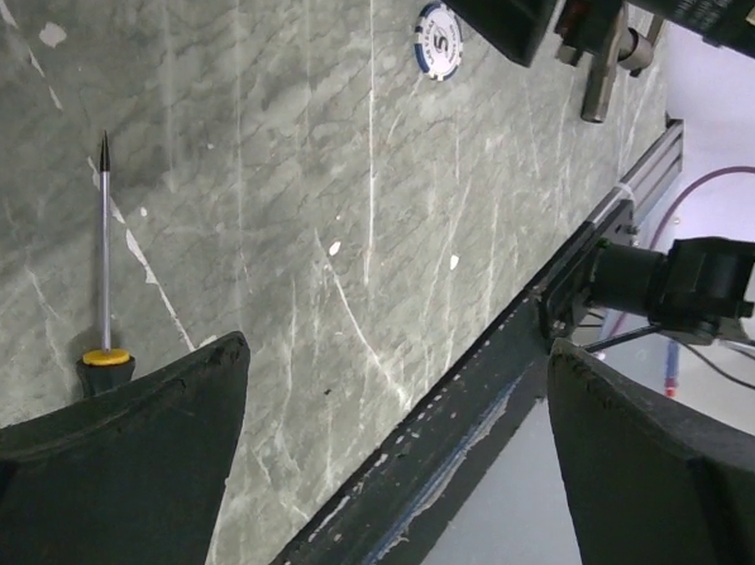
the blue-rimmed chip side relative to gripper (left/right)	right
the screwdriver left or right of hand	left
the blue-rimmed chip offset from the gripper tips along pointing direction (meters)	0.209
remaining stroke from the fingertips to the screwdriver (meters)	0.012
